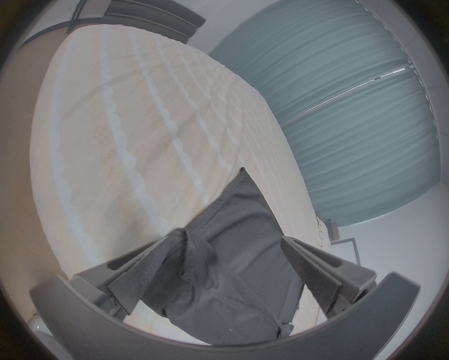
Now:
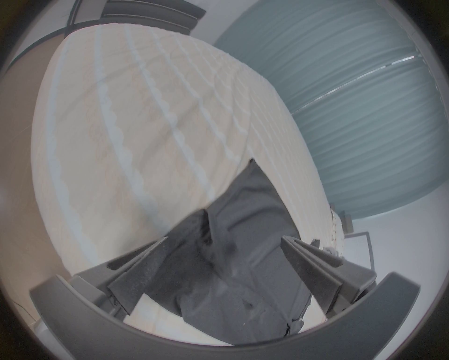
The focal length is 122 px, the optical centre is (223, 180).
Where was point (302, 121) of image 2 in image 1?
[291, 133]
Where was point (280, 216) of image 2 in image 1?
[268, 221]
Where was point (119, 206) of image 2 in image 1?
[121, 207]
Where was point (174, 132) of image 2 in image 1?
[174, 140]
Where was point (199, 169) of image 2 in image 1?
[195, 175]
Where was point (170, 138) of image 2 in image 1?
[170, 146]
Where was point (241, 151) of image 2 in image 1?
[233, 160]
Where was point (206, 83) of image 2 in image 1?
[203, 94]
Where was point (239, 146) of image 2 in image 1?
[231, 156]
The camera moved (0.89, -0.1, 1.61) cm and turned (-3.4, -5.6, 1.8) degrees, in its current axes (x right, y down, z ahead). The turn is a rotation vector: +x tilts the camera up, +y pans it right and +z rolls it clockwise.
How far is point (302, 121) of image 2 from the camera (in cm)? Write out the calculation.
Match in image 1: (291, 133)
Lens distortion: too large to triangulate
Depth by eye ≈ 118.5 cm
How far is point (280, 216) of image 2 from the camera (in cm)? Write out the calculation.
Match in image 1: (268, 221)
Lens distortion: too large to triangulate
Depth by eye ≈ 25.4 cm
